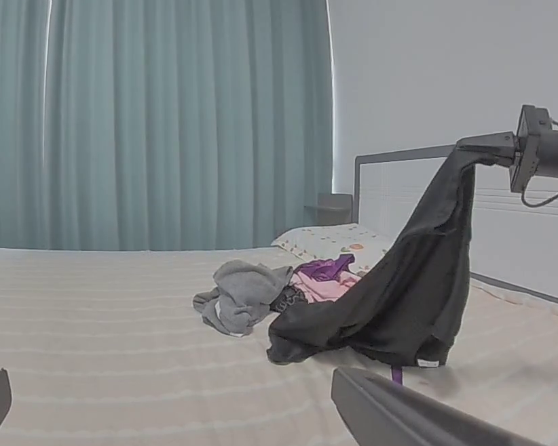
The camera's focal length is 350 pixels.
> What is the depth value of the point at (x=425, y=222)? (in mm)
478 mm.
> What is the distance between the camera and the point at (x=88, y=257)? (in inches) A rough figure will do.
53 in.
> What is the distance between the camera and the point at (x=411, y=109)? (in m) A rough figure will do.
1.48 m.
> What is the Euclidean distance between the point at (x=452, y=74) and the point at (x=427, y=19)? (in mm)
276 mm.
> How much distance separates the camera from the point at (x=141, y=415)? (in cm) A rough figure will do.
41 cm.
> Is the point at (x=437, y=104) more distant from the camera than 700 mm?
Yes.
